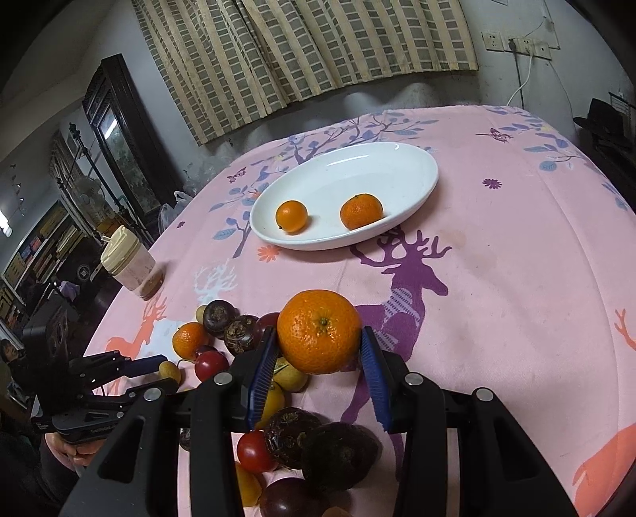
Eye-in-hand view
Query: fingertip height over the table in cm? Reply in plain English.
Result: The drop is 5.2 centimetres.
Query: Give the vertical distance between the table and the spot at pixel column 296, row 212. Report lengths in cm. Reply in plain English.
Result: It's 2.9 centimetres up.
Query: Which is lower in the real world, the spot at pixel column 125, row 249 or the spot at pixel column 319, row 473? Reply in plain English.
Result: The spot at pixel column 319, row 473 is lower.
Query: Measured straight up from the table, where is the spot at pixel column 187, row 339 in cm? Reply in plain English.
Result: Its height is 2.6 centimetres.
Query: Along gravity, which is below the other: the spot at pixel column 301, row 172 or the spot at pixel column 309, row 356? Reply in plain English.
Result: The spot at pixel column 301, row 172 is lower.
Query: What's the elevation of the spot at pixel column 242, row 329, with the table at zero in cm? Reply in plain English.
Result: It's 1.6 centimetres up.
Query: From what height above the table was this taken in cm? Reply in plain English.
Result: The camera is at 16.3 centimetres.
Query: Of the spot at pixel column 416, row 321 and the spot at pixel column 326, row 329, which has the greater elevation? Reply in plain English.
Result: It's the spot at pixel column 326, row 329.
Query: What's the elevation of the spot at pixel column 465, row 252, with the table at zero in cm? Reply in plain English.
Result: Its height is 0.0 centimetres.
